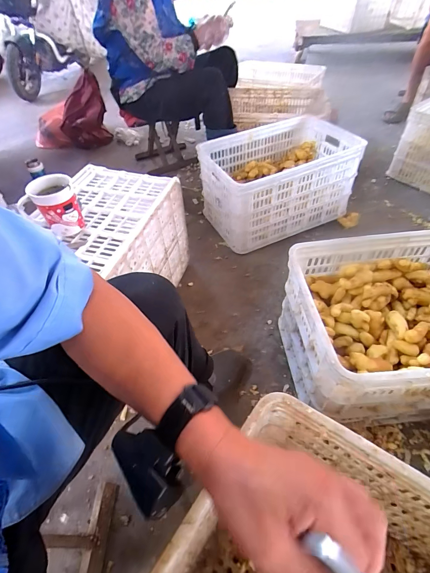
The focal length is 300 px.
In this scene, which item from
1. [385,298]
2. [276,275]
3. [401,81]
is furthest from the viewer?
[401,81]

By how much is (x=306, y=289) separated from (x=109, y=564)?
0.662 meters

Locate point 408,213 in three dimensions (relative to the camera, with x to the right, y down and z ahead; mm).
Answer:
(797, -299, 1236)

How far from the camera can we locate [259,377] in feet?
2.697

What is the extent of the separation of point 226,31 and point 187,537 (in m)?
1.486

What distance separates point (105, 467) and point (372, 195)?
1.470 m

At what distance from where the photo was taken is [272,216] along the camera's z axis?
3.547 ft

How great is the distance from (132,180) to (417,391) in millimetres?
854

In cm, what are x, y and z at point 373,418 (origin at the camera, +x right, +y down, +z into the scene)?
(37.0, 30.9, 69.3)

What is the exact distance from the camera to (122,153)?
182.6 cm

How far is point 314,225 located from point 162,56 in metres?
0.864

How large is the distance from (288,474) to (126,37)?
4.735 ft

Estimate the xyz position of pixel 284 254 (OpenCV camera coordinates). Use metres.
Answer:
(0.255, -0.119, 1.106)

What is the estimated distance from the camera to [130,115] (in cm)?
137.7

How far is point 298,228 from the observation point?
46.91 inches

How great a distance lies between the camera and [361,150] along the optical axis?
41.07 inches

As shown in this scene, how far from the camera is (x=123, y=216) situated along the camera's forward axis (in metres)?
0.756

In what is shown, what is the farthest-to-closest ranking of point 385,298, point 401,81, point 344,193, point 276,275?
point 401,81 > point 344,193 > point 276,275 > point 385,298

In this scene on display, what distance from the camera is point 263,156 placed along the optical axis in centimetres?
127.8

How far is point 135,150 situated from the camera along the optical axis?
182.5 cm

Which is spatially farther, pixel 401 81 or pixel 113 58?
pixel 401 81

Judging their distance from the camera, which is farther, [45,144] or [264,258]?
[45,144]

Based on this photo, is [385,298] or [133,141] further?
[133,141]
